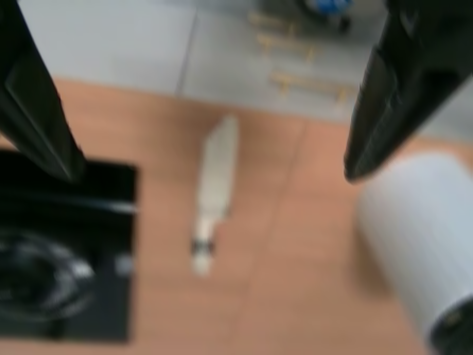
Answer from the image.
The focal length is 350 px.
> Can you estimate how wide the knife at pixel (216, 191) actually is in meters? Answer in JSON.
{"estimate_m": 0.044}
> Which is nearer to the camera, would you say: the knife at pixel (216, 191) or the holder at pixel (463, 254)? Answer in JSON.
{"estimate": "holder"}
